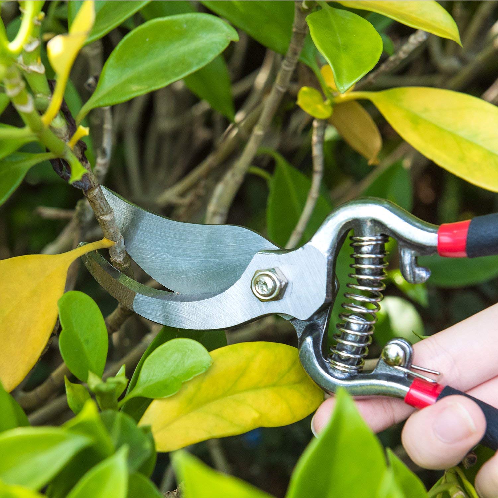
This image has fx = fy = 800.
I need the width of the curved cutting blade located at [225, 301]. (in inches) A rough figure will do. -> 1 in
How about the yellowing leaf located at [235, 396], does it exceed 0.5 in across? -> yep
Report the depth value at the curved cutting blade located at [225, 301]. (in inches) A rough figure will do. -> 9 in
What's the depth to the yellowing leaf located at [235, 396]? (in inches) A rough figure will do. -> 9 in
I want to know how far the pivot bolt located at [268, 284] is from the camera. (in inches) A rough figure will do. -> 9 in
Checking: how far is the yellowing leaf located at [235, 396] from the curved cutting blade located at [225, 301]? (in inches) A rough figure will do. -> 1 in
